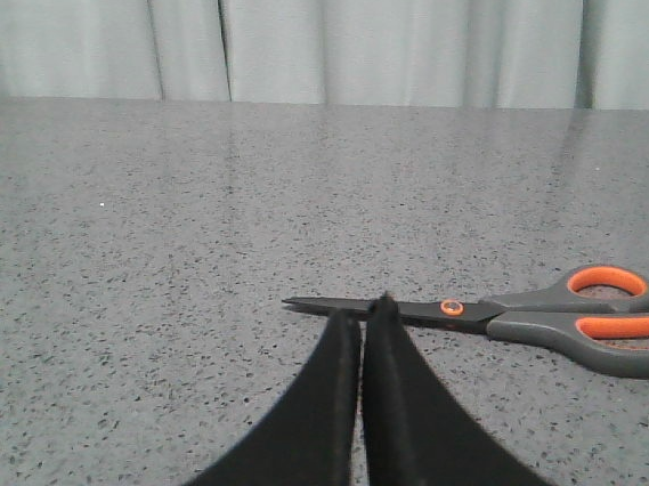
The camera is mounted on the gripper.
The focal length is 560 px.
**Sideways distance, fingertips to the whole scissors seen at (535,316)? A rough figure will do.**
0.08 m to the right

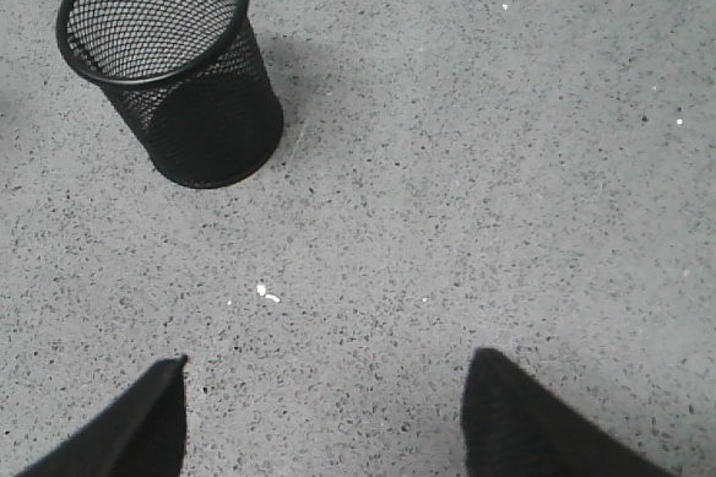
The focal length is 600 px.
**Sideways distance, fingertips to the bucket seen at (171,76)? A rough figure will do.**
0.06 m to the left

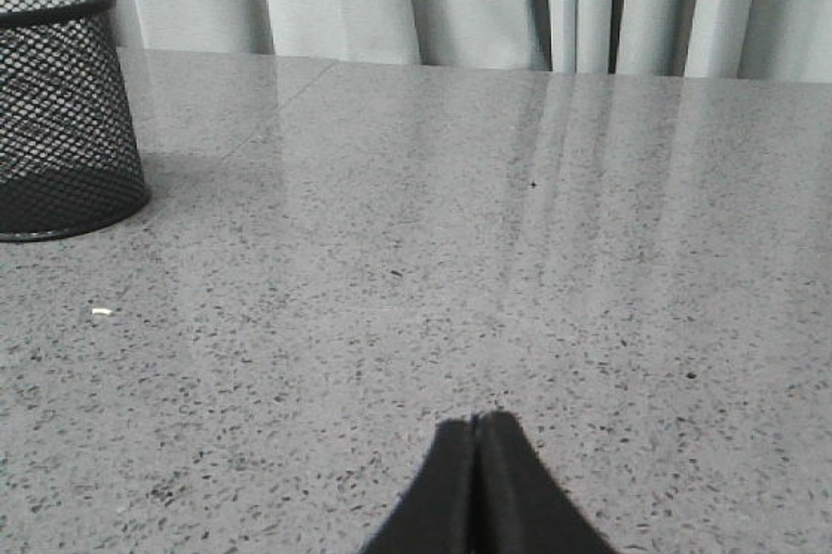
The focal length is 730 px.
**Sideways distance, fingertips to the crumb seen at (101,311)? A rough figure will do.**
0.14 m to the left

